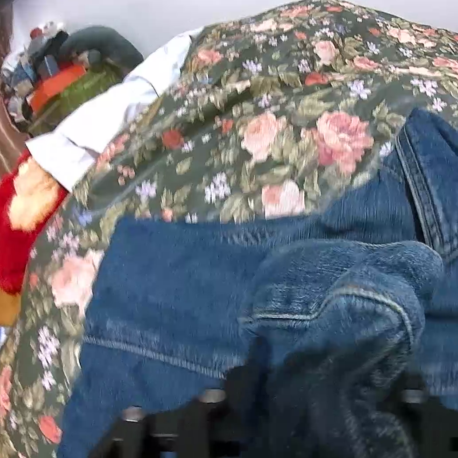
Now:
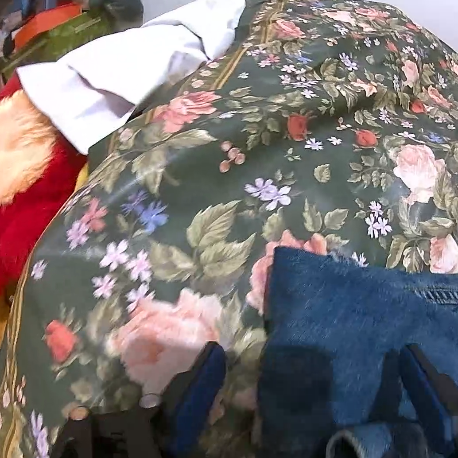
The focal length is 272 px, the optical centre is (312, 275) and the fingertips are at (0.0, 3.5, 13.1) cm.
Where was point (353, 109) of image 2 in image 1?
[228, 107]
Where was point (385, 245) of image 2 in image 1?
[218, 205]
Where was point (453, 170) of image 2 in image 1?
[297, 121]
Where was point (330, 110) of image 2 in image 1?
[199, 117]
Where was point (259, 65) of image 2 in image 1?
[174, 99]
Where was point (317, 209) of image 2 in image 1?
[171, 191]
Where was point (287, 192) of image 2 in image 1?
[155, 185]
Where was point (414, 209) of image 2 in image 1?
[253, 169]
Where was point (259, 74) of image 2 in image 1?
[172, 106]
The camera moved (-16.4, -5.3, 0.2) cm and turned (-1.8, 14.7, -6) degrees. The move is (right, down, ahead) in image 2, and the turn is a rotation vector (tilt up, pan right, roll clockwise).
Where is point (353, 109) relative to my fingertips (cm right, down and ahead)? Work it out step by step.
Same point in image 1: (228, 107)
Lens distortion: too large to triangulate
Depth by eye: about 20.3 cm
Right of the camera: about 3.6 cm
Down from the camera: about -14.4 cm
Offset = (right, down, depth) - fingertips = (3.6, -14.4, 20.3) - (0.0, 3.5, 13.1) = (3.6, -17.9, 7.2) cm
If I closed now, would that point be between the fingertips? no
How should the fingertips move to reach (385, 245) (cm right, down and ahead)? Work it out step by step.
Same point in image 1: (218, 205)
Lens distortion: small
Corrected for the turn = (218, 205) rotated by (1.8, -14.7, 6) degrees = (139, 171)
Disparity in x = 139 - 385 = -246 px
Pixels from centre = 139 - 312 = -173 px
Depth = (focal length * move right - pixels from centre * move ahead) / disparity = (272 * (-16.4) - (-173) * 0.2) / (-246) = (-4460.8 - (-34.6)) / (-246) = -4426.2 / (-246) = 18.0 cm
Right of the camera = (x - centre x) * depth / focal length = (385 - 312) * 18.0 / 272 = 4.8 cm
Down from the camera = (y - centre y) * depth / focal length = (245 - 275) * 18.0 / 272 = -2.0 cm
Offset = (right, down, depth) - fingertips = (4.8, -2.0, 18.0) - (0.0, 3.5, 13.1) = (4.8, -5.5, 4.9) cm
If I closed now, would that point be between the fingertips? no
